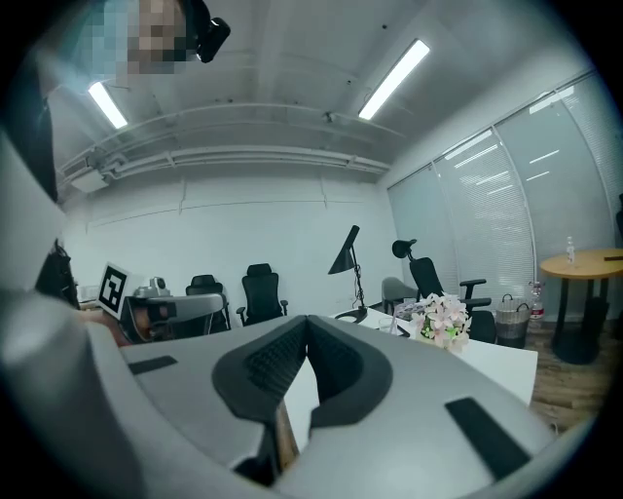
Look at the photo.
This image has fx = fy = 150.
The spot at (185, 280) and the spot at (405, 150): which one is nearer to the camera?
Looks like the spot at (185, 280).
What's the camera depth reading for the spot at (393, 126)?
Around 2.19 m.
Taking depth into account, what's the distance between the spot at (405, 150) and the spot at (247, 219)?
Somewhere around 3.08 m.
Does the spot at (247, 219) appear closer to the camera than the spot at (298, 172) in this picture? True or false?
true
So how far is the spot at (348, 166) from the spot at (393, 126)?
I get 1.33 m.
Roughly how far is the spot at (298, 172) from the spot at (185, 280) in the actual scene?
Just about 2.62 m.
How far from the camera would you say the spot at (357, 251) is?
Somewhere near 2.62 m.
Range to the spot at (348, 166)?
The camera is 2.44 m from the spot at (348, 166).
